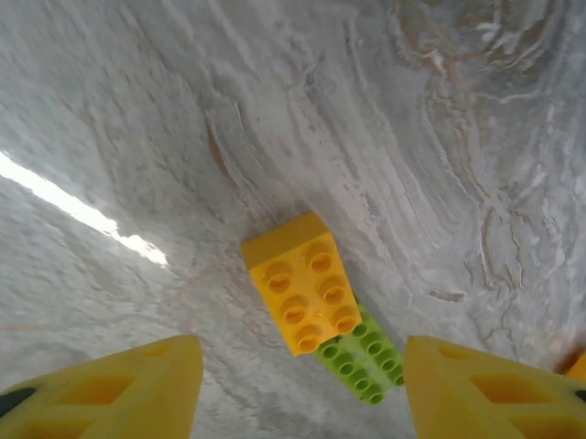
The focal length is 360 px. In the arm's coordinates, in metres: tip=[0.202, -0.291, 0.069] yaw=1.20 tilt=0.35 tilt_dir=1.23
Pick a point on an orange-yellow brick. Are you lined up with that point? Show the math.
Orange-yellow brick: at (303, 293)
Spot straight below the gripper: (266, 280)
Error right in the picture ≈ 0.014 m
Error up in the picture ≈ -0.008 m
Picture right, in the arm's axes = (cos(yaw), sin(yaw)) = (cos(1.20), sin(1.20)) = (0.362, 0.932)
Picture up, in the arm's axes = (-sin(yaw), cos(yaw)) = (-0.932, 0.362)
Move = error right × picture right + error up × picture up = 0.014 × (0.362, 0.932) + (-0.008) × (-0.932, 0.362) = (0.013, 0.010) m
Target = tip + move = (0.202, -0.291) + (0.013, 0.010) = (0.215, -0.281) m
Distance to move = √(0.013² + 0.010²) = 0.016 m
Lined up (within 0.02 m)? 0.016 < 0.02, so yes
